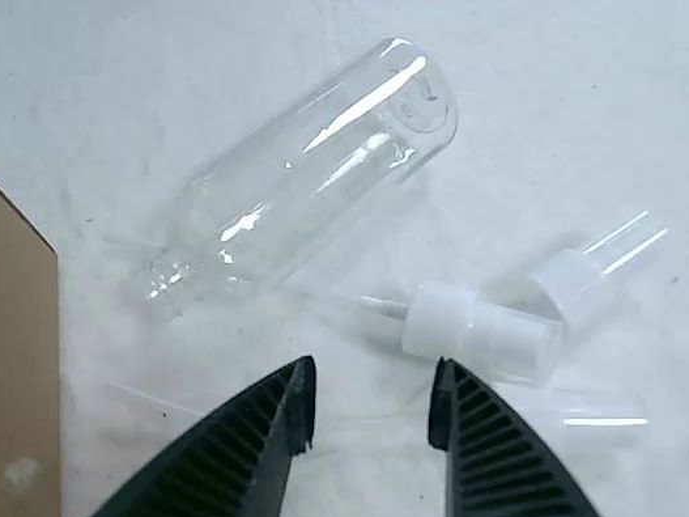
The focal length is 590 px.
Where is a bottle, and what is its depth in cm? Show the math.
Pixel: (259, 210)
Edges: (146, 302), (434, 67)
Size in the image = sqrt((434 - 146)^2 + (302 - 67)^2) = 372 px
Real size: about 14.2 cm
Distance from the camera = focal length * real size / size in the image = 590 * 14.2 / 372 = 22.5 cm
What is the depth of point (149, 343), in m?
0.197
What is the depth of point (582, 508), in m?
0.091
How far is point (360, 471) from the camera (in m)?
0.180
